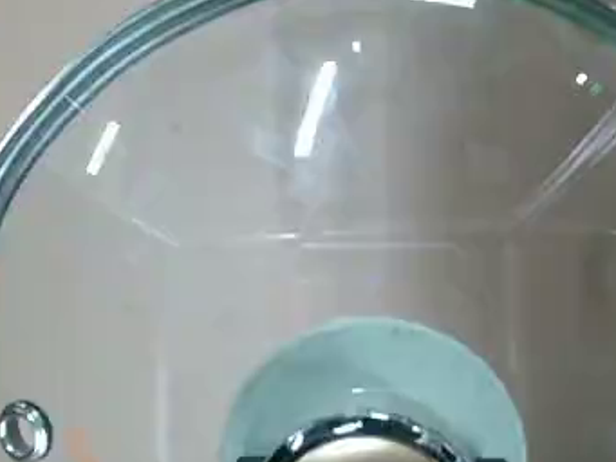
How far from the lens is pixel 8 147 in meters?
0.193

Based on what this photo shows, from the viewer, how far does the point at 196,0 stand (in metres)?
0.190

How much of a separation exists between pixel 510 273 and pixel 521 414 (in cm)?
7.8

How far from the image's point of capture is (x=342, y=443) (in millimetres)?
132

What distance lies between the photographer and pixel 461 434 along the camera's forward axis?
0.496ft

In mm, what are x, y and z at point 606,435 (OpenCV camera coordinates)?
(152, 105, 336)

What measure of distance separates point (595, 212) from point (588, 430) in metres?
0.119

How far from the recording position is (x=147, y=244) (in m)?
0.236

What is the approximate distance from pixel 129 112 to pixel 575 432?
0.270 m

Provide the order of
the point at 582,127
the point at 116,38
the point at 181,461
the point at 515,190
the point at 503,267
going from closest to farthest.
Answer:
the point at 116,38
the point at 181,461
the point at 582,127
the point at 515,190
the point at 503,267

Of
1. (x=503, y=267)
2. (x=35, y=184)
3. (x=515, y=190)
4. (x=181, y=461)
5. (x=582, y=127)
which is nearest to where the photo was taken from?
(x=35, y=184)

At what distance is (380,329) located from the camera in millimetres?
162

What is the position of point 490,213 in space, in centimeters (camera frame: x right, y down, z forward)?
(8.8, -0.8, 33.1)

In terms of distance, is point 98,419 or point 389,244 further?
point 389,244

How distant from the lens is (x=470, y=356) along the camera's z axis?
160 millimetres

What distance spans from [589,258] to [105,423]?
8.82 inches

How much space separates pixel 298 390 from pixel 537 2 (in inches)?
4.69

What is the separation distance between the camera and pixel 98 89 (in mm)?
195

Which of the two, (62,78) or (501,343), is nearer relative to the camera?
(62,78)

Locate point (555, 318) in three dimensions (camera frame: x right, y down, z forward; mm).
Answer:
(126, 45, 342)

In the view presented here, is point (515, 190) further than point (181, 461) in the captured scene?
Yes

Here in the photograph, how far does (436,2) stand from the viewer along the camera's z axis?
8.28 inches
